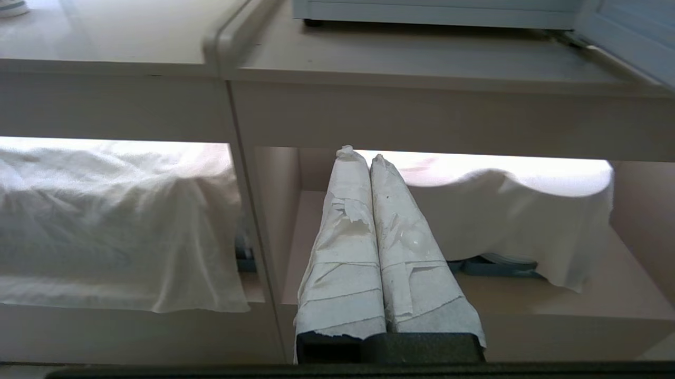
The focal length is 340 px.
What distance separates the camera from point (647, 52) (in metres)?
0.32

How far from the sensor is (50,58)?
0.36 metres

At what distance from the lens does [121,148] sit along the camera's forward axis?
71.7 cm

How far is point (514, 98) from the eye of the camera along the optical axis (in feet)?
1.22

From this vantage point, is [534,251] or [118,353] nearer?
[534,251]

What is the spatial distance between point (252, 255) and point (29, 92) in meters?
0.46

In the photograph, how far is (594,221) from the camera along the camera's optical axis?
63.4cm

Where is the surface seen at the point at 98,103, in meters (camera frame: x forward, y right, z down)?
(0.394, -0.281, -0.101)

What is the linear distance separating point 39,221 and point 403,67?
0.77 meters

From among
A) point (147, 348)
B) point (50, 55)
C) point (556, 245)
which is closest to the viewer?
point (50, 55)

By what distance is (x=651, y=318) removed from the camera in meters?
0.71

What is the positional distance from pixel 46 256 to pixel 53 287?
0.224 feet

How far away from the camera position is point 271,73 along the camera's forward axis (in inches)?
14.20

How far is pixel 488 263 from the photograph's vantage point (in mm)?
731

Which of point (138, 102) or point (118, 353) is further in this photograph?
point (118, 353)

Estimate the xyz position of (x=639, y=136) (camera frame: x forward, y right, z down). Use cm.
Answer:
(40.4, 35.5, -6.4)

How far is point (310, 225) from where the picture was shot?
84.9cm

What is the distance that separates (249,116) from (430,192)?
13.97 inches

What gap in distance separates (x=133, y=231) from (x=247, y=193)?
0.34 m

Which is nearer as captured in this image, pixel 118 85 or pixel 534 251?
pixel 118 85

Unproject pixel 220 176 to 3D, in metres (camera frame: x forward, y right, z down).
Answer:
(0.656, -0.230, -0.028)

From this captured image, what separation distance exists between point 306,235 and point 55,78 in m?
0.56

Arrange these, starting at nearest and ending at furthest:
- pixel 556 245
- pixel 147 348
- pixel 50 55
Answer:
pixel 50 55 < pixel 556 245 < pixel 147 348
